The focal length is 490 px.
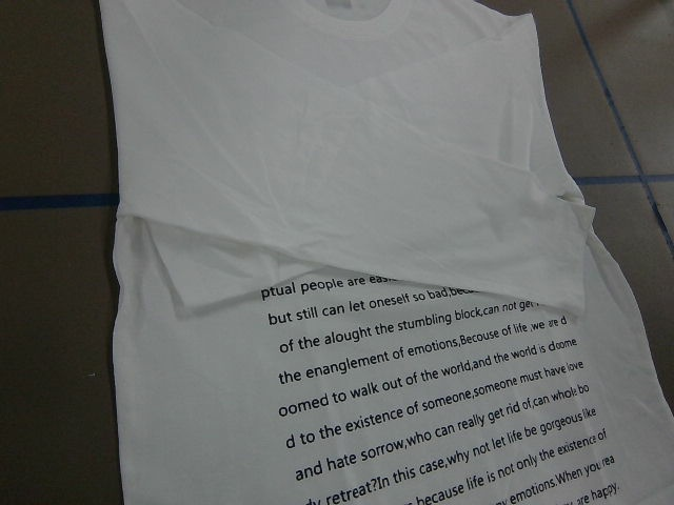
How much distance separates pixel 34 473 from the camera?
291 millimetres

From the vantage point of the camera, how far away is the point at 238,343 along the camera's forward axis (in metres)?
0.364

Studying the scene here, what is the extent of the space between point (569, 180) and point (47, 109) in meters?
0.525

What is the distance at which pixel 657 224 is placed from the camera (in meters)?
0.621

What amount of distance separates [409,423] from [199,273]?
20.4 cm

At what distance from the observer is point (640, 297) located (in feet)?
1.844

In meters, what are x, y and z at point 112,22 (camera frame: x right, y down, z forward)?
(-0.190, -0.196, 0.411)

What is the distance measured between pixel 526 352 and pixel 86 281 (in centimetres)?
38.3

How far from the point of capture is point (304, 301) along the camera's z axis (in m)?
0.396

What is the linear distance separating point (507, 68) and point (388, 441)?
46.5cm

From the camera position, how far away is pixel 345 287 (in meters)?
0.415

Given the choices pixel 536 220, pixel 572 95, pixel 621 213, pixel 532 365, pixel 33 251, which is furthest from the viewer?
pixel 572 95

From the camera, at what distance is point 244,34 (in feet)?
1.517

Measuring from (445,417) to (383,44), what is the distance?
387mm

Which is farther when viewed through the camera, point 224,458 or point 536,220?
point 536,220

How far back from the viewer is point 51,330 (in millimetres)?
320

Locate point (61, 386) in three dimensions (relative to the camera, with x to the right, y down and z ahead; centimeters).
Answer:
(-17.6, 8.4, 31.2)

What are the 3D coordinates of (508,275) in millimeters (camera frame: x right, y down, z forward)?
(169, 20, 487)

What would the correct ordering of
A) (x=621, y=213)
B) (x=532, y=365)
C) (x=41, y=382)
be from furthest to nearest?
(x=621, y=213) → (x=532, y=365) → (x=41, y=382)

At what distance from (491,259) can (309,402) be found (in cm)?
23.5

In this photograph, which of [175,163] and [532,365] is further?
[532,365]

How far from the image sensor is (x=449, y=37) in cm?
58.0

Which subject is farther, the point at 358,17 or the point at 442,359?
the point at 358,17
